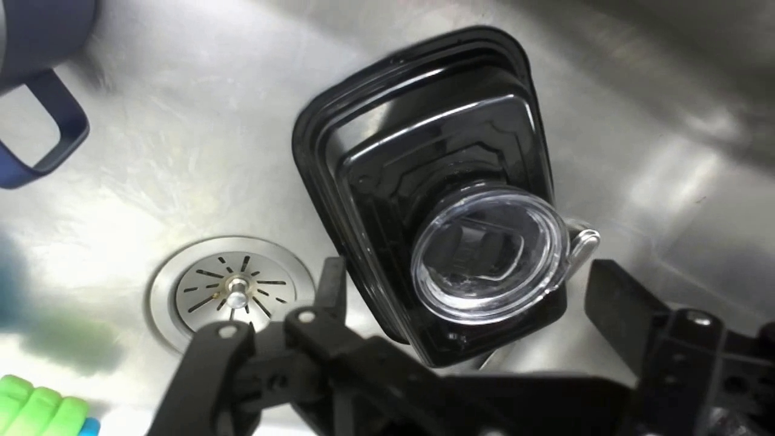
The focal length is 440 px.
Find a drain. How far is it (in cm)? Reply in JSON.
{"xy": [235, 279], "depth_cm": 30.2}
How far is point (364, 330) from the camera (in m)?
0.35
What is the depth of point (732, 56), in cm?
24.4
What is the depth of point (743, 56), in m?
0.24
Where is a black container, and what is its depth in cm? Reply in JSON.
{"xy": [424, 128], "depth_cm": 21.7}
